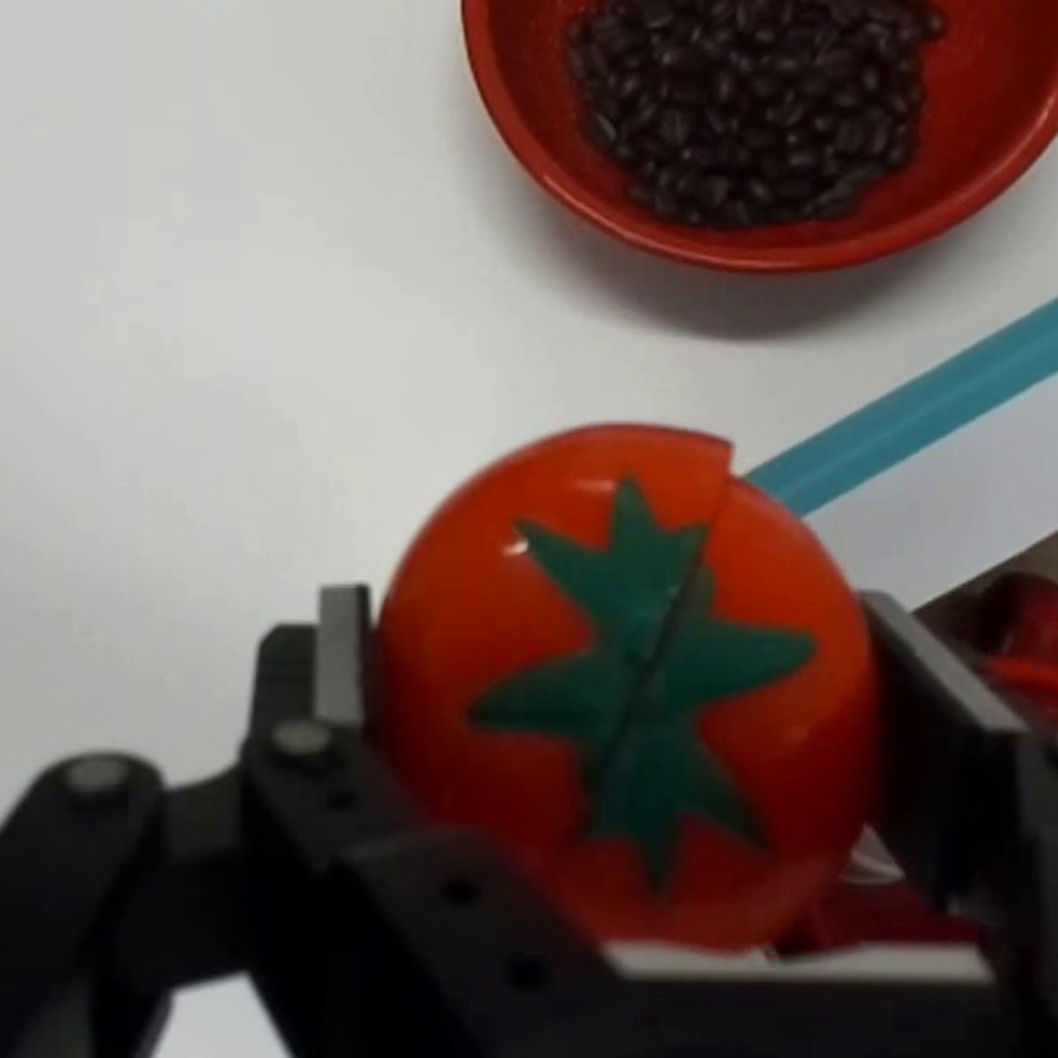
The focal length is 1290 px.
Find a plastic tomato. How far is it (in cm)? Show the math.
Position in the image: (626, 650)
Opposite edges: (452, 495), (827, 890)
Size in pixels = √((827 - 452)² + (890 - 495)²) = 545 px
Actual size ≈ 6.2 cm
Depth = focal length × actual size / size in pixels = 1290 × 6.2 / 545 = 14.7 cm
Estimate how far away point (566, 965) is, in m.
0.089
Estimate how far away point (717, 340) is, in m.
0.385
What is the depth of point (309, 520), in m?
0.396
